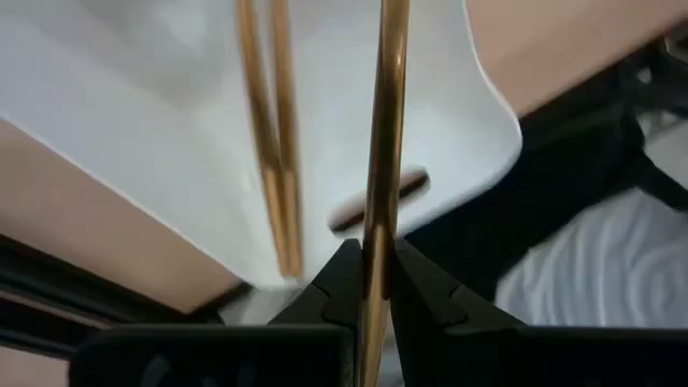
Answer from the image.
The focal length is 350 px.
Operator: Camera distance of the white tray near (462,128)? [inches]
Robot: Around 8.9 in.
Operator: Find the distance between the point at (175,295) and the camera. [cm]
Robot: Roughly 27.8 cm from the viewpoint.
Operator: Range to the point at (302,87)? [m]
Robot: About 0.191 m from the camera.
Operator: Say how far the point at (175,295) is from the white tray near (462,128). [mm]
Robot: Best guess: 251 mm.
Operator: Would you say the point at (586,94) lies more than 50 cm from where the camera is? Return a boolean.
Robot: False
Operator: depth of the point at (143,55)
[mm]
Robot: Depth: 159 mm.
